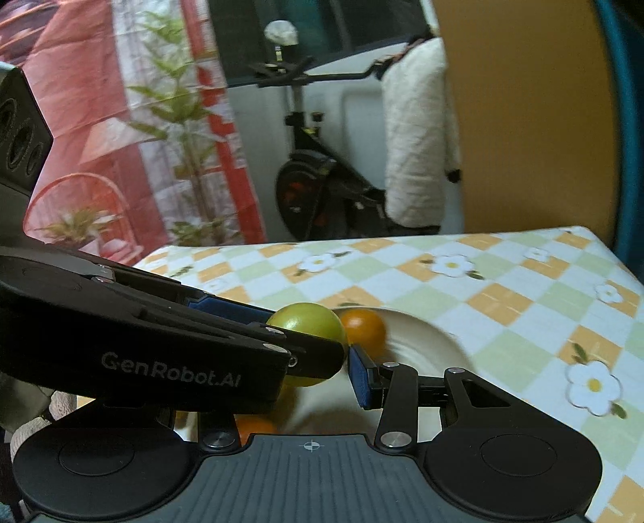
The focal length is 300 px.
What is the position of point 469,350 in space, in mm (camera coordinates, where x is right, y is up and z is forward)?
(129, -55, 215)

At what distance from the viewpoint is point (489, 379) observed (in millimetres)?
184

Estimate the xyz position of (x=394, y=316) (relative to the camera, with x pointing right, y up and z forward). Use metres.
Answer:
(0.069, -0.028, 0.236)

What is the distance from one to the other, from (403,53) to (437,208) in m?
0.472

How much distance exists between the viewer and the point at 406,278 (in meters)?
0.331

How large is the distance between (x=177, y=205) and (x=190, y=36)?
0.685m

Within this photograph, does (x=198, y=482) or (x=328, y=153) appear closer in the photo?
(x=198, y=482)

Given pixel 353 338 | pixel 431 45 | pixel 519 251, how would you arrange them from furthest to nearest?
pixel 431 45, pixel 519 251, pixel 353 338

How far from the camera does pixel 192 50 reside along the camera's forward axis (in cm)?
81.3

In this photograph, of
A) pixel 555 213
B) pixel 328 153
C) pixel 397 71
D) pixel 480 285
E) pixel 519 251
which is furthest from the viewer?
pixel 328 153

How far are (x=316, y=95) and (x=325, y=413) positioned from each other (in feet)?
4.952

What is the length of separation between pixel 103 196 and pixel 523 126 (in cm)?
112.7

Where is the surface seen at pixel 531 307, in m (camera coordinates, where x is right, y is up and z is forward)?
(0.212, -0.025, 0.230)

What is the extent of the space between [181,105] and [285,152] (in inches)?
29.95

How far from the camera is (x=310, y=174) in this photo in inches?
47.36

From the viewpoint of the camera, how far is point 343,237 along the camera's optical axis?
129.0 centimetres

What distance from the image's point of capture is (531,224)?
0.427m

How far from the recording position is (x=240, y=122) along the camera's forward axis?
1360mm

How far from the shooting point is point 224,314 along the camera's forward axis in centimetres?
15.2

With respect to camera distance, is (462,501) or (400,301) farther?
(400,301)

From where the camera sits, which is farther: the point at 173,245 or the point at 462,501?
the point at 173,245

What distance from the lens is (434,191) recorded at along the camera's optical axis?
26.91 inches

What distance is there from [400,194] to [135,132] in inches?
34.41
